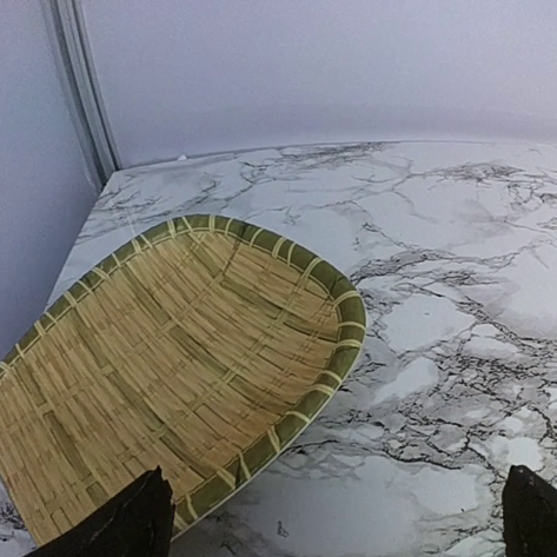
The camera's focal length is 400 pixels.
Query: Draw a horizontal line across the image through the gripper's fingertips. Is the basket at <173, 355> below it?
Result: No.
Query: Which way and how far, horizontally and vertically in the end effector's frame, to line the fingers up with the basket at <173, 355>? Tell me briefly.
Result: You'd move 3.6 inches left and 1.3 inches down.
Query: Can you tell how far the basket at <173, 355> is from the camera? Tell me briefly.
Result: About 8.3 inches from the camera.
